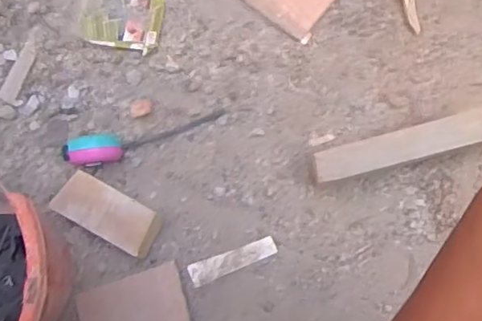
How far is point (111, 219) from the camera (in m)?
0.701
